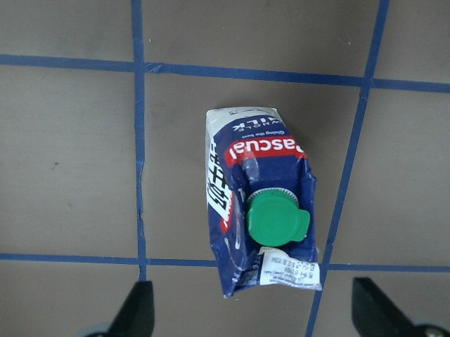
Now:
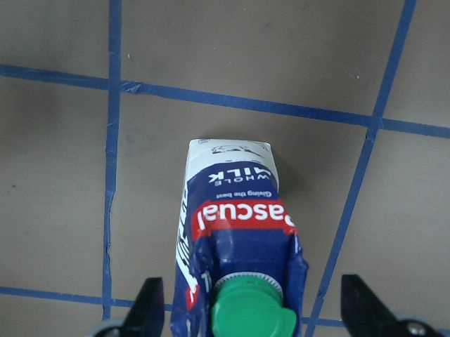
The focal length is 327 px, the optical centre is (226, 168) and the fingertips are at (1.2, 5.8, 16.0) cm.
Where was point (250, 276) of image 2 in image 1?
[273, 190]
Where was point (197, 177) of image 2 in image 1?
[223, 130]
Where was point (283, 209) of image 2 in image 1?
[294, 141]
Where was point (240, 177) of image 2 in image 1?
[258, 124]
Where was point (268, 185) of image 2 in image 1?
[281, 127]
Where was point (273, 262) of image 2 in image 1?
[290, 178]
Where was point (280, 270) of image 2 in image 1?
[295, 184]
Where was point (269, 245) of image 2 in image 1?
[286, 167]
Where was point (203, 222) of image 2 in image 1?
[235, 154]
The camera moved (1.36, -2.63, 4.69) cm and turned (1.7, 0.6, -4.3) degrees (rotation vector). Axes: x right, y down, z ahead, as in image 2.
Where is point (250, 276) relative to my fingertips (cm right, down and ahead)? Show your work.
In image 1: (273, 190)
Lens distortion: small
Without the rotation = (273, 190) rotated by (-1.7, -0.6, 4.3) degrees = (267, 203)
Parallax in y = 203 - 276 = -73 px
Pixels from centre = 203 - 168 = 35 px
Depth = (focal length * move down - pixels from centre * move ahead) / parallax = (327 * (-2.63) - 35 * 4.69) / (-73) = (-860.01 - 164.15) / (-73) = -1024.16 / (-73) = 14.0 cm
Right of the camera = (x - centre x) * depth / focal length = (250 - 226) * 14.0 / 327 = 1.0 cm
Down from the camera = (y - centre y) * depth / focal length = (276 - 168) * 14.0 / 327 = 4.6 cm
From the fingertips = (right, down, depth) - fingertips = (1.0, 4.6, 14.0) - (1.2, 5.8, 16.0) = (-0.2, -1.2, -2.0) cm
Is that point where the fingertips would close? maybe
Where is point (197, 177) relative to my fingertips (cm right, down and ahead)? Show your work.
In image 1: (223, 130)
Lens distortion: small
Without the rotation = (223, 130) rotated by (-1.7, -0.6, 4.3) degrees = (222, 140)
Parallax in y = 140 - 177 = -37 px
Pixels from centre = 140 - 168 = -28 px
Depth = (focal length * move down - pixels from centre * move ahead) / parallax = (327 * (-2.63) - (-28) * 4.69) / (-37) = (-860.01 - (-131.32)) / (-37) = -728.69 / (-37) = 19.7 cm
Right of the camera = (x - centre x) * depth / focal length = (197 - 226) * 19.7 / 327 = -1.7 cm
Down from the camera = (y - centre y) * depth / focal length = (177 - 168) * 19.7 / 327 = 0.5 cm
From the fingertips = (right, down, depth) - fingertips = (-1.7, 0.5, 19.7) - (1.2, 5.8, 16.0) = (-2.9, -5.3, 3.7) cm
Is that point where the fingertips would close? no
